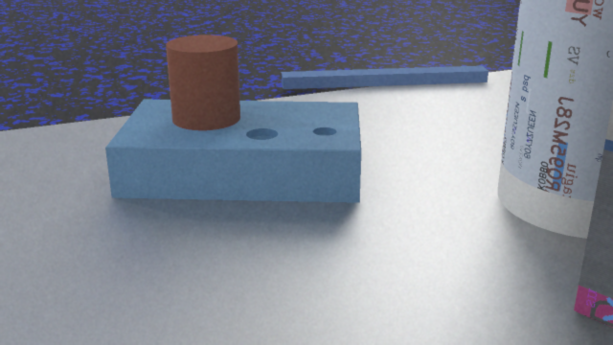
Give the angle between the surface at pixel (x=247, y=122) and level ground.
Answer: 0 degrees
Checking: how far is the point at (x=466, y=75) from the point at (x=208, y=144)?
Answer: 206 mm
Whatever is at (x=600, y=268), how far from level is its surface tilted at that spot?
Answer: 90 degrees
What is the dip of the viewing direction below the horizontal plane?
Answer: 24 degrees
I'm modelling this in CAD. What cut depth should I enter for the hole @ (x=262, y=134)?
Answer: 3 mm
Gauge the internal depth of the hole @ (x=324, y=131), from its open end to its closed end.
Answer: 3 mm
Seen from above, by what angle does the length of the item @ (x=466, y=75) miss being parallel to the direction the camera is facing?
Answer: 84 degrees
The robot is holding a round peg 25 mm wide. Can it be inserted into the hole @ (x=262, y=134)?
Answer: no
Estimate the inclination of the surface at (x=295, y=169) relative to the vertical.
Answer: 0 degrees
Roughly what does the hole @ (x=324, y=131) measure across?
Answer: 10 mm
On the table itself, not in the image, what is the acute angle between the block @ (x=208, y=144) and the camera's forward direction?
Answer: 88 degrees
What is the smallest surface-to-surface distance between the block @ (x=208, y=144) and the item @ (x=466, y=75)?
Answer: 88 mm
